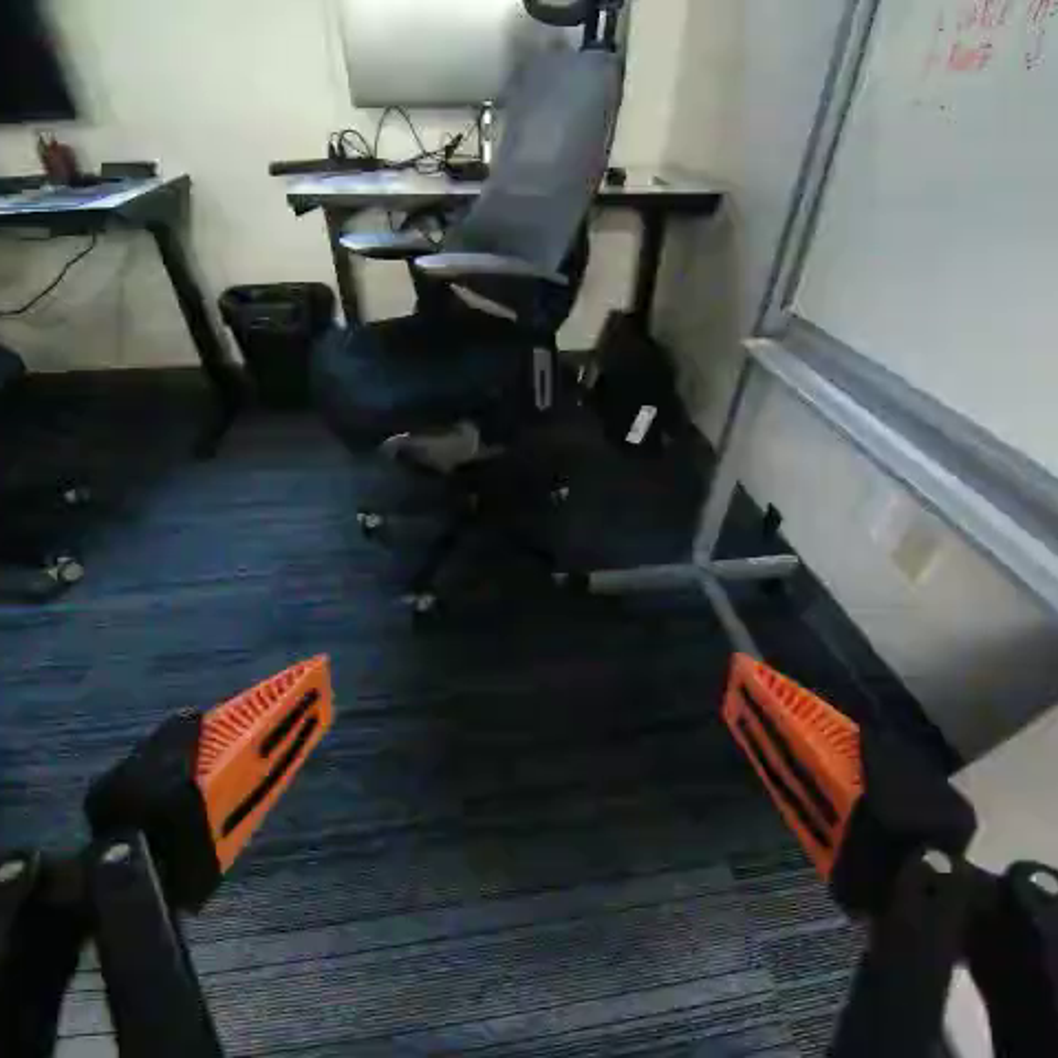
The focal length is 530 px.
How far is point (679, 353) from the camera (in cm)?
194.6
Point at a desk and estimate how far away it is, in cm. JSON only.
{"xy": [675, 197], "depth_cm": 153.3}
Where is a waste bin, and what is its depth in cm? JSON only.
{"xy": [274, 340], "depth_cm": 188.8}
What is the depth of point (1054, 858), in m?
0.631
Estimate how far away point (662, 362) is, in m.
1.840
